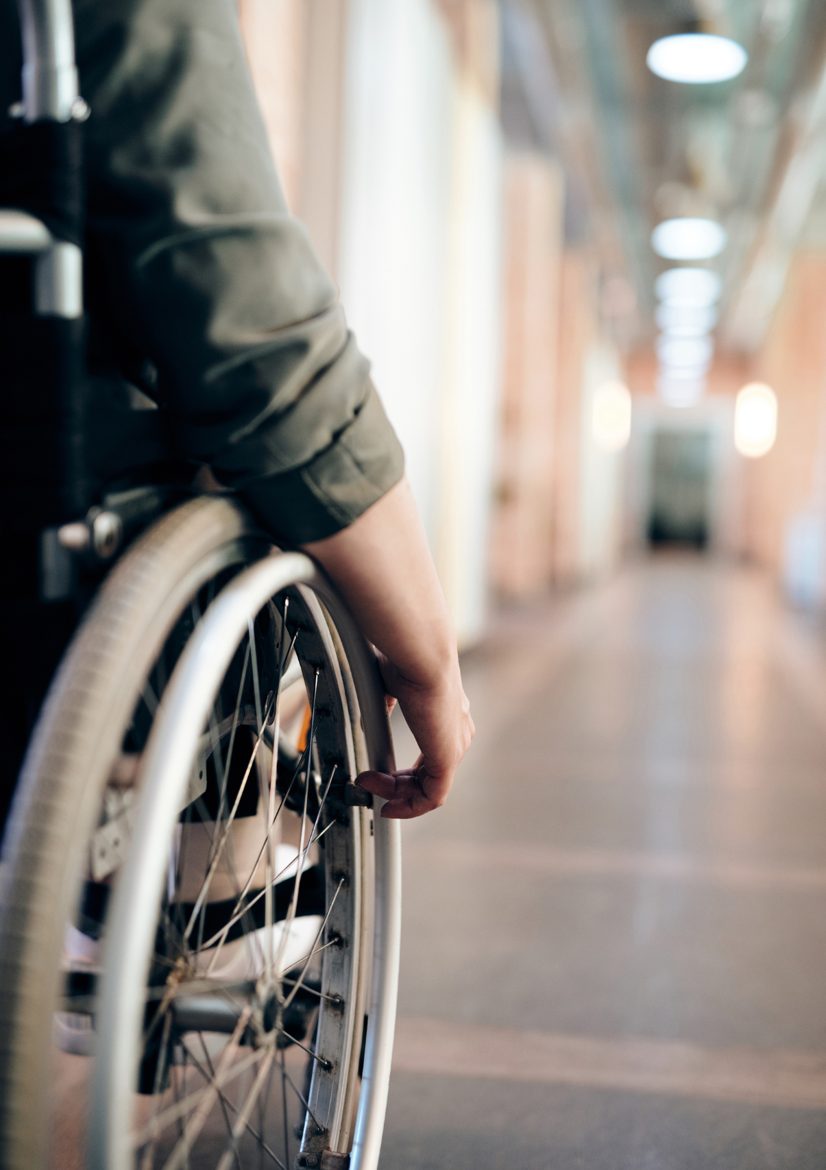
Question: In this picture, how far from the camera is the wheel spoke located at x=271, y=797? Reply in plain English.
Answer: Its depth is about 1.187 meters.

Question: What's the overall length of the wheel spoke located at x=271, y=797? Reply in plain English.
Answer: My estimate is 0.278 meters.

